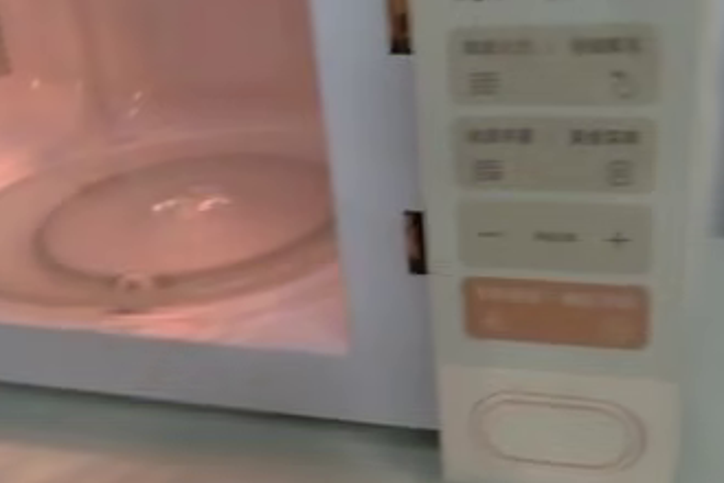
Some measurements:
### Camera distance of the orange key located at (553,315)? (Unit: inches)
10.7 inches or so.

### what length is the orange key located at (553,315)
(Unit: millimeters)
Roughly 58 millimeters.

